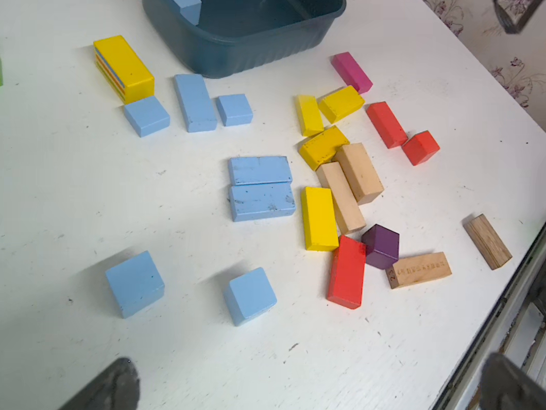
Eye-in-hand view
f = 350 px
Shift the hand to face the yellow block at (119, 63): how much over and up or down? Adjust 18.0 centimetres left and 2.9 centimetres up.
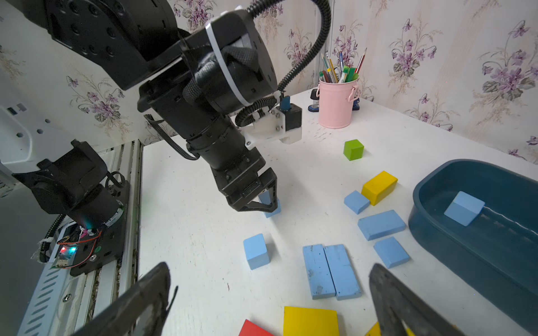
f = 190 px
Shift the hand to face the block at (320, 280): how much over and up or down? Adjust 6.2 centimetres right and 14.3 centimetres down.
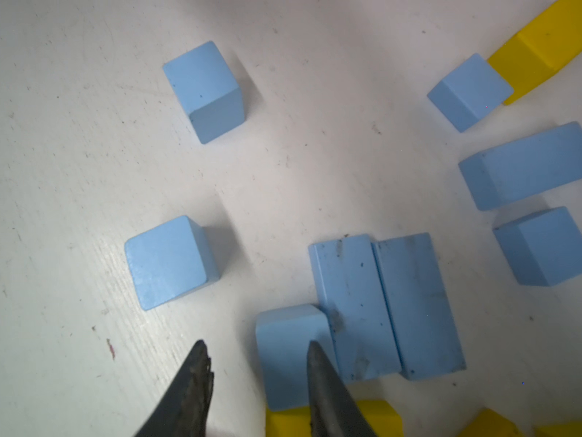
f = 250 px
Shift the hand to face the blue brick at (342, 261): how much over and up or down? Adjust 4.1 centimetres right and 1.5 centimetres up.
